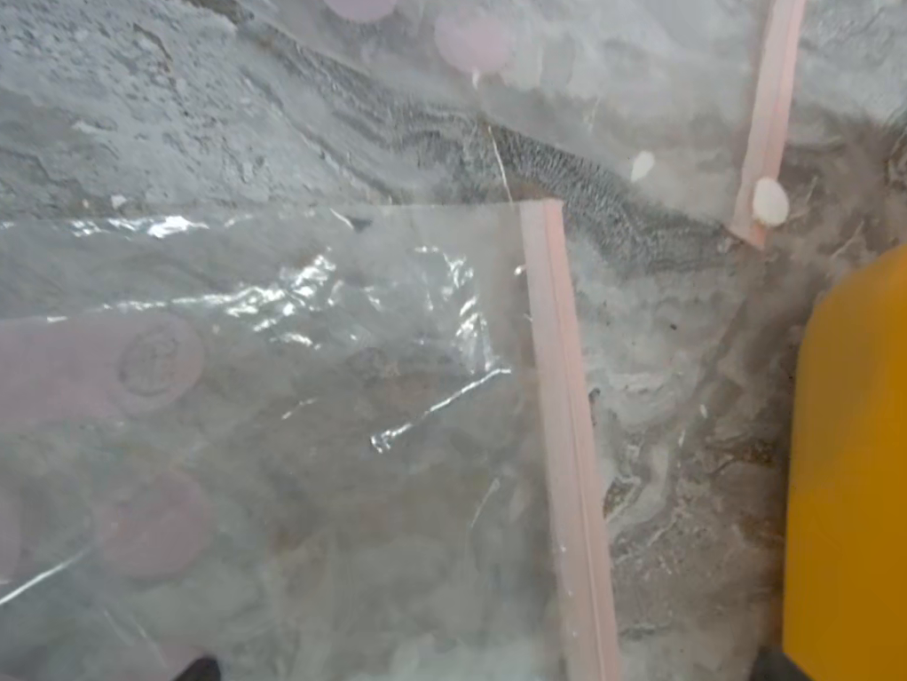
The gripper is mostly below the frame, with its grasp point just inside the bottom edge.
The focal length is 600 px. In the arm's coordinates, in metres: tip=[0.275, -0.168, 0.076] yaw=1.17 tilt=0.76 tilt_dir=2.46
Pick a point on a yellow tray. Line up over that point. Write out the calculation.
Yellow tray: pixel (888, 586)
Spot straight below the gripper: (426, 612)
Error right in the picture ≈ 0.090 m
Error up in the picture ≈ 0.008 m
Picture right, in the arm's axes = (cos(yaw), sin(yaw)) = (cos(1.17), sin(1.17)) = (0.390, 0.921)
Picture up, in the arm's axes = (-sin(yaw), cos(yaw)) = (-0.921, 0.390)
Move = error right * picture right + error up * picture up = 0.090 * (0.390, 0.921) + 0.008 * (-0.921, 0.390) = (0.028, 0.086) m
New position = tip + move = (0.275, -0.168) + (0.028, 0.086) = (0.303, -0.082) m
Distance to move = sqrt(0.028^2 + 0.086^2) = 0.090 m
Lined up already (within 0.02 m)? 0.090 >= 0.02, so no
